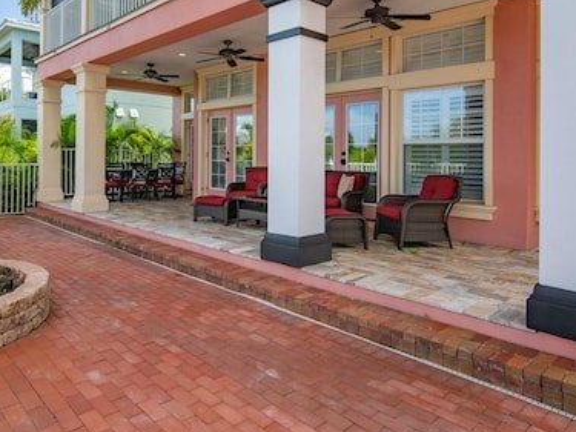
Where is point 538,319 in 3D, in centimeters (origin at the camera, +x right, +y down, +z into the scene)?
(150, 61, 311)

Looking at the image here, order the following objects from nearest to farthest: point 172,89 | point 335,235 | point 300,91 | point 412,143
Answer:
point 300,91
point 335,235
point 412,143
point 172,89

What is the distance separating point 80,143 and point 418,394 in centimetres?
721

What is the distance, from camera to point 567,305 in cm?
303

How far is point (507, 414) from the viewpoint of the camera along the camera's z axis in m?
2.59

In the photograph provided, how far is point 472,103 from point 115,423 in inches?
217

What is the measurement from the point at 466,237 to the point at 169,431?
16.2 ft

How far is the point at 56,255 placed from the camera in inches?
215

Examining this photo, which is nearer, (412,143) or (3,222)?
(412,143)

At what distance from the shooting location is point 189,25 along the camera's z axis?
538cm

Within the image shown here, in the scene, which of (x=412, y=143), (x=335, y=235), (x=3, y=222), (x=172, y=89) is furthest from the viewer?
(x=172, y=89)

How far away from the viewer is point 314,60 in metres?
4.31

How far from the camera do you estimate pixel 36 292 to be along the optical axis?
317cm

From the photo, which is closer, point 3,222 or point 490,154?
point 490,154

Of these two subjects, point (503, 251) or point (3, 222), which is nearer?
point (503, 251)

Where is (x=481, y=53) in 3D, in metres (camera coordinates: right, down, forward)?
(2.34, -2.03, 5.84)

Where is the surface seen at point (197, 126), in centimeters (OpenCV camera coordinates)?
(-200, -196, 959)

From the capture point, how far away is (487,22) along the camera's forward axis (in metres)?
5.70

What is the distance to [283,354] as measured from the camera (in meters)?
3.07

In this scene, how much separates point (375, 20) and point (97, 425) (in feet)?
16.2

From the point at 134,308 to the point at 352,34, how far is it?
5097mm

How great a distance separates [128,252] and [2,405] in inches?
142

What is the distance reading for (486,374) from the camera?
2.91m
